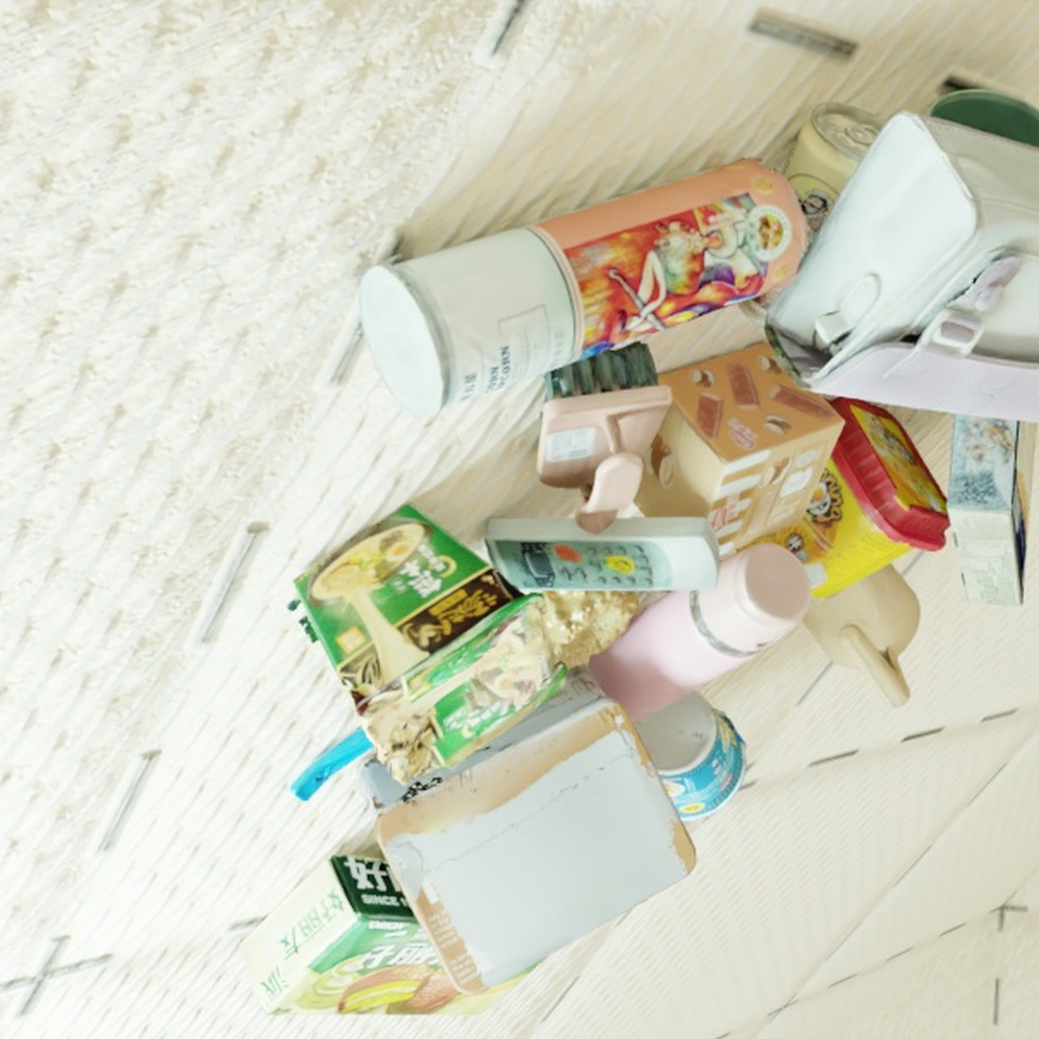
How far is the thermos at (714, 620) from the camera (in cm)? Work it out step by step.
Edges: (602, 691), (804, 569)
Real span parallel to the image plane: about 15.7 cm
Span in pixels = sqrt((804 - 602)^2 + (691 - 569)^2) = 236 px
Focal length: about 1580 px
Distance from the camera = focal length * real span / span in pixels = 1580 * 15.7 / 236 = 105.1 cm
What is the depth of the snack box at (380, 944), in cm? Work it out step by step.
Edges: (251, 979), (516, 979)
Real span parallel to the image plane: about 20.0 cm
Span in pixels = 516 - 251 = 265 px
Distance from the camera = focal length * real span / span in pixels = 1580 * 20.0 / 265 = 119.2 cm
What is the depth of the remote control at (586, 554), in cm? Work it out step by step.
Edges: (486, 552), (717, 552)
Real span parallel to the image plane: about 13.6 cm
Span in pixels = 717 - 486 = 231 px
Distance from the camera = focal length * real span / span in pixels = 1580 * 13.6 / 231 = 93.0 cm
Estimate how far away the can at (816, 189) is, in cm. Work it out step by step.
Edges: (867, 111), (746, 312)
Real span parallel to the image plane: about 12.6 cm
Span in pixels = sqrt((867 - 746)^2 + (312 - 111)^2) = 235 px
Distance from the camera = focal length * real span / span in pixels = 1580 * 12.6 / 235 = 84.7 cm
